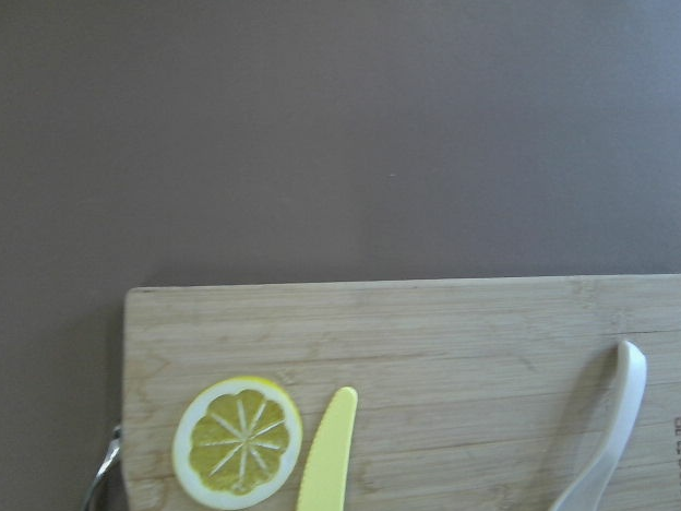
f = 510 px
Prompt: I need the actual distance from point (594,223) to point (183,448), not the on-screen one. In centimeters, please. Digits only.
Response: 26.5

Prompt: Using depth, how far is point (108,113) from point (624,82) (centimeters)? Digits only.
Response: 31.2

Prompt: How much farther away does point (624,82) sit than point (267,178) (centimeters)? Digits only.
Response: 5.9

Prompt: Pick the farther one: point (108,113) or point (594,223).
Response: point (594,223)

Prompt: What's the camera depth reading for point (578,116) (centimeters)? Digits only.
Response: 31.8

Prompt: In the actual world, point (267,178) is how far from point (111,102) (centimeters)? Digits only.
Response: 8.6

